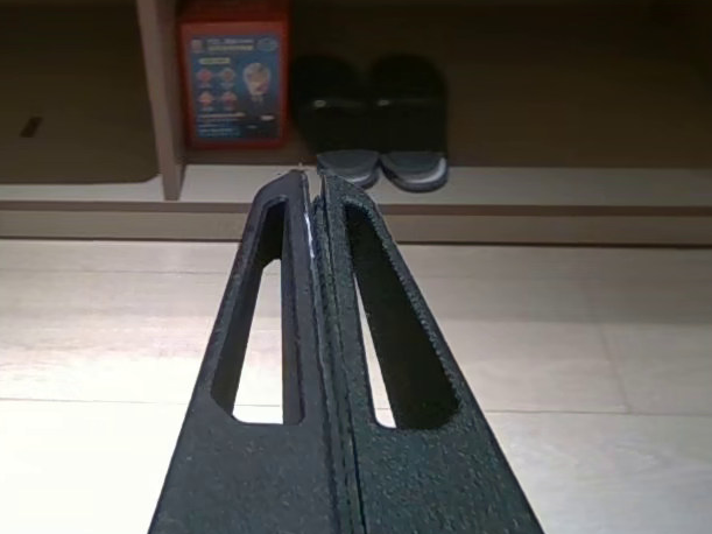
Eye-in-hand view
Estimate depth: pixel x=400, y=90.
108.8 centimeters
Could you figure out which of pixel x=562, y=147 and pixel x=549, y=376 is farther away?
pixel x=562, y=147
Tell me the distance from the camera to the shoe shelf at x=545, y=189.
101.8 centimeters
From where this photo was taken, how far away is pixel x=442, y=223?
100.9 centimeters
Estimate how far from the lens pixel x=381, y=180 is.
100.0 centimeters
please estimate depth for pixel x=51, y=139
101.2 centimeters
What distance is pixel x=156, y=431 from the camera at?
81.6 centimeters
